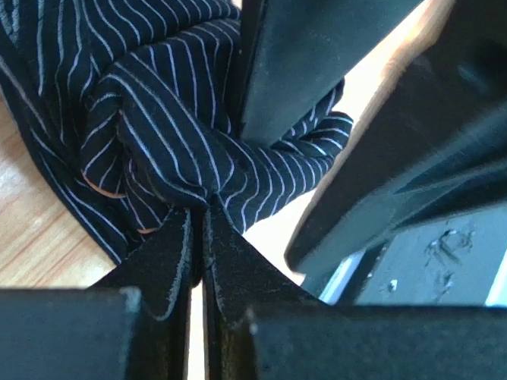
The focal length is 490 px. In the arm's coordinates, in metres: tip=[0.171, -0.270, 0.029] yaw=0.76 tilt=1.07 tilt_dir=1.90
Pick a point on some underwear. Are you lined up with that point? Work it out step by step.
Underwear: pixel (142, 80)
Going straight down, the gripper lands at: (198, 203)
Gap right in the image ≈ -0.028 m
Gap up in the image ≈ 0.033 m
Image right, in the arm's axes = (cos(yaw), sin(yaw)) = (cos(0.76), sin(0.76)) = (0.725, 0.689)
Image up, in the arm's axes = (-sin(yaw), cos(yaw)) = (-0.689, 0.725)
Move = gap right × image right + gap up × image up = -0.028 × (0.725, 0.689) + 0.033 × (-0.689, 0.725) = (-0.043, 0.005) m
New position = tip + move = (0.171, -0.270) + (-0.043, 0.005) = (0.128, -0.265) m
Distance to move = √((-0.043)² + 0.005²) = 0.043 m
Lined up (within 0.02 m)? 0.043 ≥ 0.02, so no
